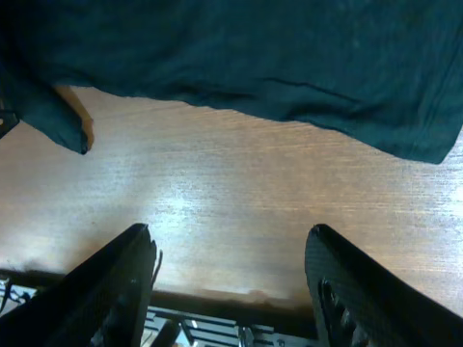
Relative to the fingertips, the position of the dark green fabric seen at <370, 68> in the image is higher.
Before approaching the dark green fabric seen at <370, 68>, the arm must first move 9.3 centimetres right and 4.8 centimetres up.
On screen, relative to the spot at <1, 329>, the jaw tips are higher.
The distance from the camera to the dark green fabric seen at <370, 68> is 20.7 centimetres.
